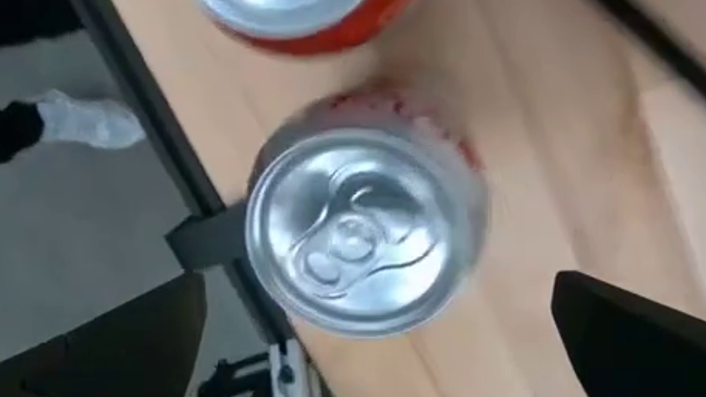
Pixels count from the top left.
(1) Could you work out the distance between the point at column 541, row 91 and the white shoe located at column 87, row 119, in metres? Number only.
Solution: 1.07
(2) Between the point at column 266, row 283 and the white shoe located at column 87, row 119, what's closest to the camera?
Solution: point at column 266, row 283
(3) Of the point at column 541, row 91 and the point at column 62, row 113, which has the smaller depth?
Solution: point at column 541, row 91
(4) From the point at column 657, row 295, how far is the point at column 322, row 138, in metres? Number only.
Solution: 0.20
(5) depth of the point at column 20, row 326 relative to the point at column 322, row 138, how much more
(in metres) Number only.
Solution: 1.31
